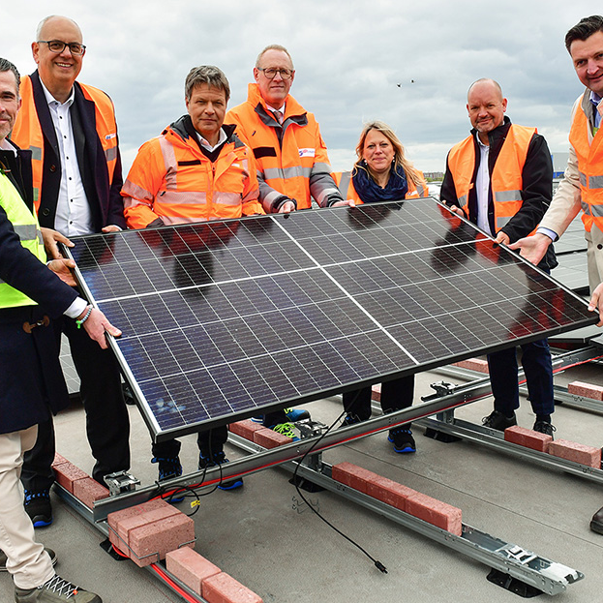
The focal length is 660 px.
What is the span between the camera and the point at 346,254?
461 centimetres

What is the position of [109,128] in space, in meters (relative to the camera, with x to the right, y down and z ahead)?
(-1.37, -1.23, 4.63)

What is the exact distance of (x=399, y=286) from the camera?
435 cm

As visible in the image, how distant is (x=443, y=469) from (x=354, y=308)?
1.86 meters

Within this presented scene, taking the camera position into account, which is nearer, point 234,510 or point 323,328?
point 323,328

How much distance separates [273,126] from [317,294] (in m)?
2.10

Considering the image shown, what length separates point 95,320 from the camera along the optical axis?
336 centimetres

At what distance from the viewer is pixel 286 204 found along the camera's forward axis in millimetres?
5226

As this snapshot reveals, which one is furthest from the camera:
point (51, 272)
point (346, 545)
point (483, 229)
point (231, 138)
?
point (483, 229)

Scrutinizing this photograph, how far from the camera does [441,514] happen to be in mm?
3920

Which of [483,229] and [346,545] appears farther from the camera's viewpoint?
[483,229]

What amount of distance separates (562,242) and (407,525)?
9685mm

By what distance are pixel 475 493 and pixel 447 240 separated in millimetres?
1880

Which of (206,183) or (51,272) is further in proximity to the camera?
(206,183)

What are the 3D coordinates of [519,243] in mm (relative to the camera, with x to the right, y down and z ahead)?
(1664, -445, 5011)

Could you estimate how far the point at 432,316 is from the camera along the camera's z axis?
162 inches

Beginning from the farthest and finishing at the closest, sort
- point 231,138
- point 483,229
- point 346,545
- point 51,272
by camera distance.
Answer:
point 483,229
point 231,138
point 346,545
point 51,272

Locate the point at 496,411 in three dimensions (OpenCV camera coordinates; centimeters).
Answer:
(173, 98, 588)

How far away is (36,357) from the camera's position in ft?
11.2

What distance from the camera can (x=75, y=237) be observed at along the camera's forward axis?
4.10 meters

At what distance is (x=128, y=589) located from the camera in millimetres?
3630

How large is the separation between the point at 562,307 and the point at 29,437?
338cm

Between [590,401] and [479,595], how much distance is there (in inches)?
137
